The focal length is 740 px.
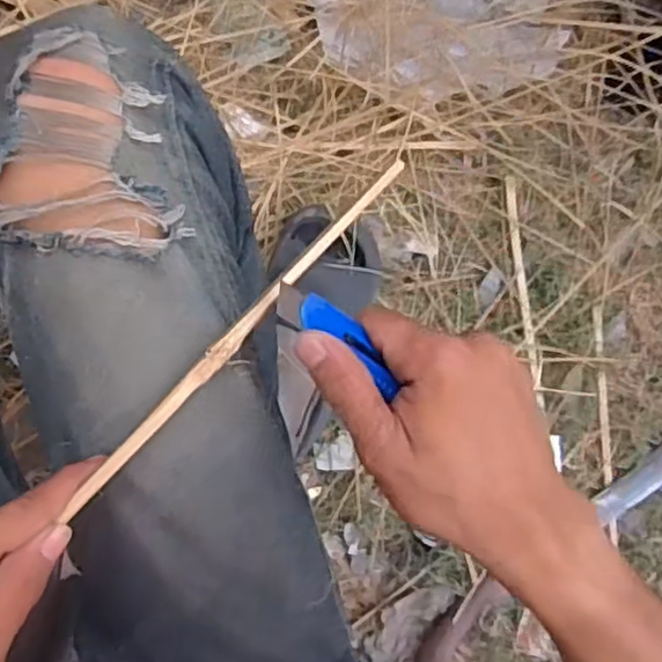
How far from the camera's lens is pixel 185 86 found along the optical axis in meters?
0.371

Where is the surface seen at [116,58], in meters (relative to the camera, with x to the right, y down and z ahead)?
(-0.101, -0.128, 0.340)

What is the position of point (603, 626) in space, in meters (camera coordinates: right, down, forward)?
(0.115, 0.127, 0.337)

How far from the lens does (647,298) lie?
3.023 ft

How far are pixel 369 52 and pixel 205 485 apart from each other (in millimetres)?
599

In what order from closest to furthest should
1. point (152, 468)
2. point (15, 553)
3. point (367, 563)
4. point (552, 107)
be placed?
point (15, 553) → point (152, 468) → point (367, 563) → point (552, 107)

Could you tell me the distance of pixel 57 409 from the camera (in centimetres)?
37.2

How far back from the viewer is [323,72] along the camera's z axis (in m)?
0.804

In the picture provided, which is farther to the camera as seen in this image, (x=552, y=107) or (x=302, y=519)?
(x=552, y=107)

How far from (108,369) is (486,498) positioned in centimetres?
18.2

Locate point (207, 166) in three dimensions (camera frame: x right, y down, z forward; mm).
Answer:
(-64, -85, 378)

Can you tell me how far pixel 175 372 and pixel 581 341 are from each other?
635 millimetres

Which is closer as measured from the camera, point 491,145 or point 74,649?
point 74,649

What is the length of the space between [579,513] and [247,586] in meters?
0.168

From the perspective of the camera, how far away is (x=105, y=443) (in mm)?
357

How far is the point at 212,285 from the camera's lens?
36.6 centimetres

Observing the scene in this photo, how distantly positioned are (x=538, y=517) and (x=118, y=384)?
0.200 m

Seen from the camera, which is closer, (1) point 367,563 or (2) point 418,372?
(2) point 418,372

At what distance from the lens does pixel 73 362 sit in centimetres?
34.6

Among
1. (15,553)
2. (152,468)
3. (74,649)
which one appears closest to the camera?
(15,553)

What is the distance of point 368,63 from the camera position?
0.827 meters

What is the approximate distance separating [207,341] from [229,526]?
10.0cm

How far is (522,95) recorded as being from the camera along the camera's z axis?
893 millimetres
